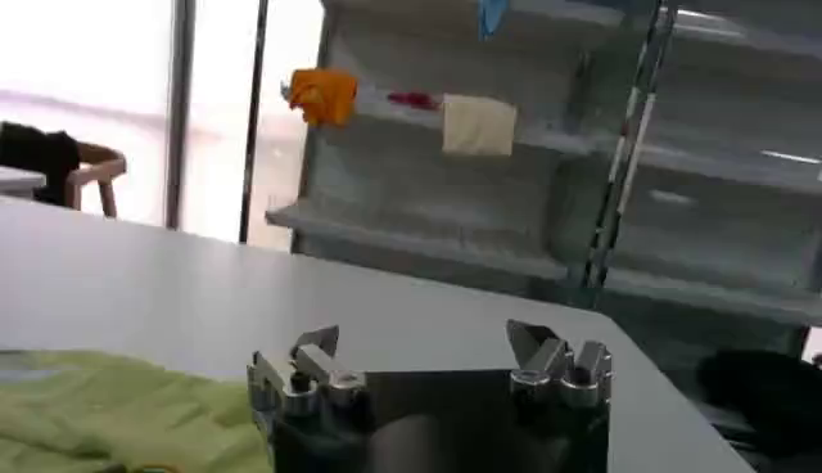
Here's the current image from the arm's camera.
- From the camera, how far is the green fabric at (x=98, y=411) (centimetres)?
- That's 29.3 cm.
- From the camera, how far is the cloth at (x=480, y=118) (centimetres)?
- That's 115.9 cm.
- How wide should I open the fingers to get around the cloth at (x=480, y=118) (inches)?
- 7.4 in, roughly.
